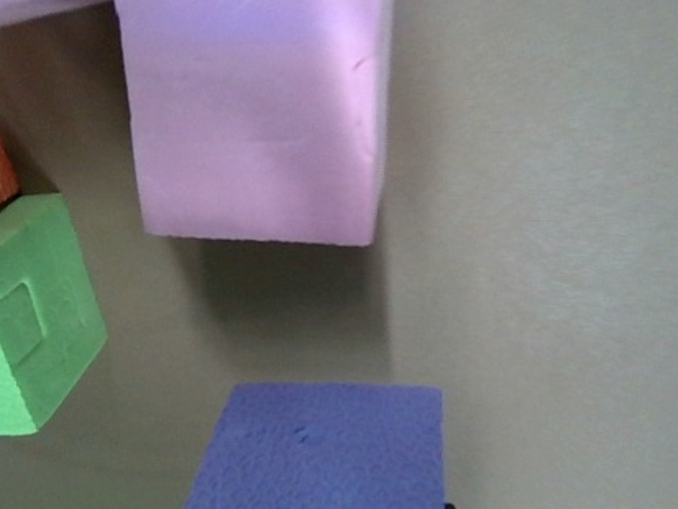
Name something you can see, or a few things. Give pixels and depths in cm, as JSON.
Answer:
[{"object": "purple block", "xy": [263, 110], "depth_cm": 15.2}]

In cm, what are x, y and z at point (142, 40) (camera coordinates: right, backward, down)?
(-4.4, -14.9, -4.8)

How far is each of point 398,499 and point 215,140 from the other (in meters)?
0.093

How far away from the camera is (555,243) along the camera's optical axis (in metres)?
0.217

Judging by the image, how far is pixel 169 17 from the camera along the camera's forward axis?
14.7cm

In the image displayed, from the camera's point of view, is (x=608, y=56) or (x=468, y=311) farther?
(x=468, y=311)

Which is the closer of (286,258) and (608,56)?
(608,56)

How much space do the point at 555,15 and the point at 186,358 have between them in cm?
17.9

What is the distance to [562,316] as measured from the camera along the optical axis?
227mm

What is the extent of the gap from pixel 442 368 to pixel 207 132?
133 mm

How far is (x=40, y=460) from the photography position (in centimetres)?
28.5

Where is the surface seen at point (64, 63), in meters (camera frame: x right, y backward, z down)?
(-0.088, -0.213, -0.061)

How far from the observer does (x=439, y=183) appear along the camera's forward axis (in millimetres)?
214

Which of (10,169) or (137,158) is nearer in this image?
(137,158)

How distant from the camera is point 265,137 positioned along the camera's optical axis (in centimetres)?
15.5

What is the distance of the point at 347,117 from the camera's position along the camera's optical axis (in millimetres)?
150

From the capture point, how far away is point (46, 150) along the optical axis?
0.226m

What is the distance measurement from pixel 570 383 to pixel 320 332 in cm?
9.8
